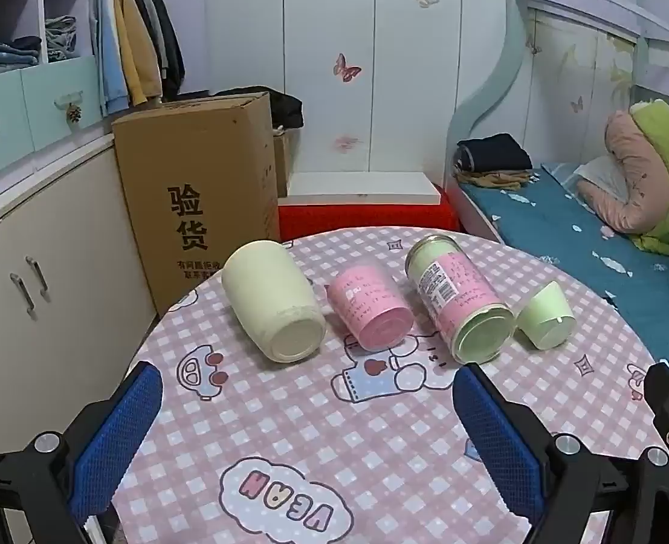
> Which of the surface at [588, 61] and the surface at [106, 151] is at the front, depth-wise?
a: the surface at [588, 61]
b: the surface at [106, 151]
b
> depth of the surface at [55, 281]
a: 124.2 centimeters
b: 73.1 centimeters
b
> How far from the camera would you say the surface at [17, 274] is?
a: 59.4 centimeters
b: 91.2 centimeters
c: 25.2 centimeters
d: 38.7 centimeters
a
